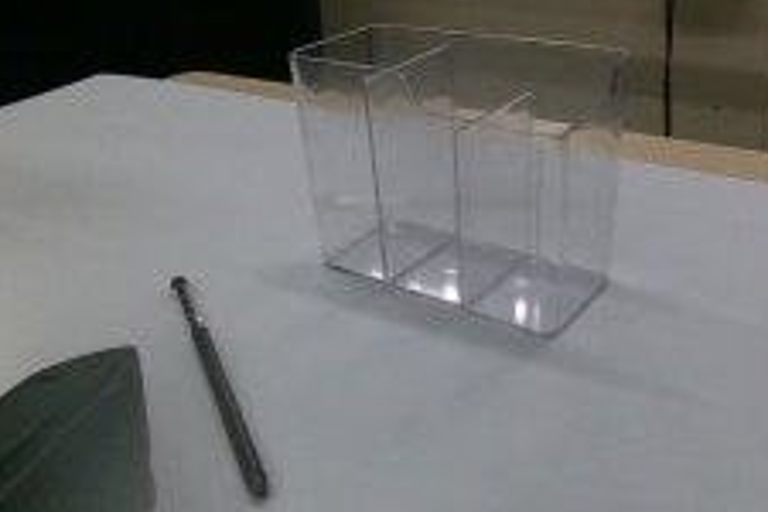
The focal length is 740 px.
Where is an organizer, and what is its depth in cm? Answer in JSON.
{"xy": [462, 124], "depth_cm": 26.9}
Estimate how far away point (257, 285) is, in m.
0.347
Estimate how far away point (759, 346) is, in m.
0.286
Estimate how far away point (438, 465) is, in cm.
24.2
